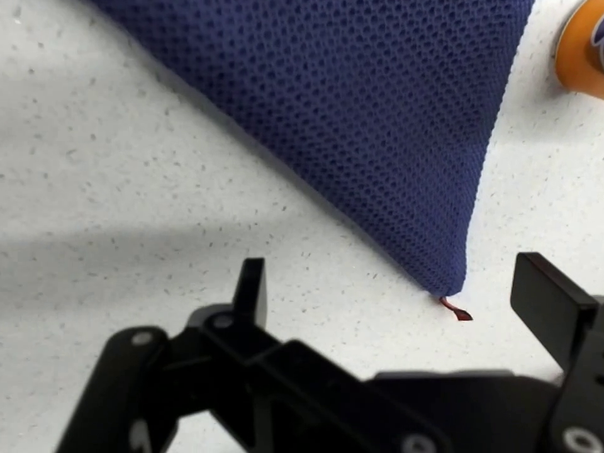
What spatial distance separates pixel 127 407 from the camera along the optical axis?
0.085m

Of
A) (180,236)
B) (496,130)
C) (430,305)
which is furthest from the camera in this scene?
(430,305)

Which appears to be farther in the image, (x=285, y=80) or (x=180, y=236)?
(x=180, y=236)

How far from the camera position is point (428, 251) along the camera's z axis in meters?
0.278

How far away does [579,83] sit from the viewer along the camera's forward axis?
25.9cm

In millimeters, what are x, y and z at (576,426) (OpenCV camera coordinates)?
(42, 31, 71)

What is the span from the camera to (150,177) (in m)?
0.216

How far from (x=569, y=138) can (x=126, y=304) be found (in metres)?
0.299

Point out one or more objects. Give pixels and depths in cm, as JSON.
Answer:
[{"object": "small red-brown tag", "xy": [456, 309], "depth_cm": 34.6}]

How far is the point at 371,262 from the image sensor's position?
11.82 inches

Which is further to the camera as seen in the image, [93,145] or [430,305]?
[430,305]

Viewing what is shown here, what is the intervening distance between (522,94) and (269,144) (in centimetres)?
16.4

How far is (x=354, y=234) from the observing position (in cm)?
28.3

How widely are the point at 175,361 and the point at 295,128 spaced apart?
13.0cm

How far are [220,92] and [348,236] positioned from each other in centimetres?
12.6

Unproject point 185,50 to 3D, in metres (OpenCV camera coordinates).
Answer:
(-0.045, -0.068, 0.178)

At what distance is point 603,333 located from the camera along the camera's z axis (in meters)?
0.103

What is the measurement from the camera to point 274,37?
0.187 metres
